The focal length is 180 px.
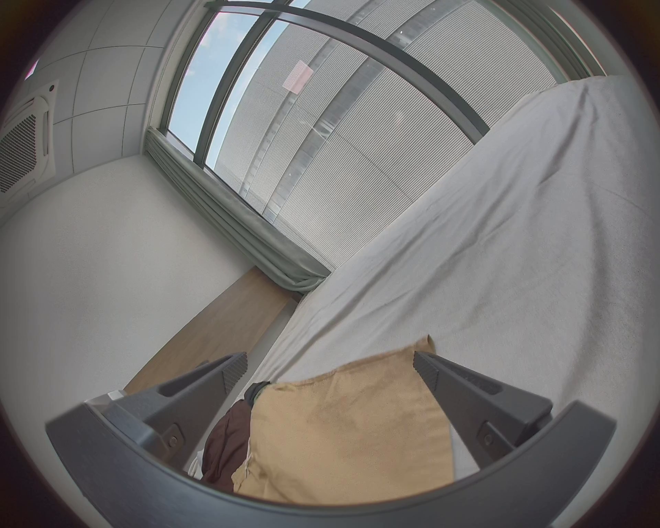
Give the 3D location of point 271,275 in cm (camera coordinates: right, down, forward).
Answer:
(-44.8, 8.2, 132.5)

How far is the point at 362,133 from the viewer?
0.887 meters

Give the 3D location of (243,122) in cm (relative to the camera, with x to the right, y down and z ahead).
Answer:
(-66.2, -108.7, 105.6)

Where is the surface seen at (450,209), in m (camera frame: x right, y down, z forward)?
(0.336, -0.152, 0.424)

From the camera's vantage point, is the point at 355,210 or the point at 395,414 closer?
the point at 395,414

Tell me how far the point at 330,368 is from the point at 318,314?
39.8 centimetres

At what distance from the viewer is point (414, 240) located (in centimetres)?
49.4

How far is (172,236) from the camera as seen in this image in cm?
110.1

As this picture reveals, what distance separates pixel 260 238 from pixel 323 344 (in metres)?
1.012

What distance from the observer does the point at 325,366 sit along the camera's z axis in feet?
1.258

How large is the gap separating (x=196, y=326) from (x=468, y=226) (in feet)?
4.219

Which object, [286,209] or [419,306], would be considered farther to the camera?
[286,209]

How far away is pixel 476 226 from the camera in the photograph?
0.928 ft

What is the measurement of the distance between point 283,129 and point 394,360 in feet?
4.497

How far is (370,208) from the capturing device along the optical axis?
3.554 feet

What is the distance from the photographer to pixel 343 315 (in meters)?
0.518

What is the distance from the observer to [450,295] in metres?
0.237

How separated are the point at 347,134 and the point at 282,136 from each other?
0.460 m

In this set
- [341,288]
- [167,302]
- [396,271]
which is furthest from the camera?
[167,302]

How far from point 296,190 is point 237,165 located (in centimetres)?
60.0

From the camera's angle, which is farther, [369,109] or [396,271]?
[369,109]

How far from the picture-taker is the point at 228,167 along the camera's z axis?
1280mm

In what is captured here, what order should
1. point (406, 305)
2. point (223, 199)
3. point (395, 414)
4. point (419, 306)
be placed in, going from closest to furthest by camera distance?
point (395, 414)
point (419, 306)
point (406, 305)
point (223, 199)
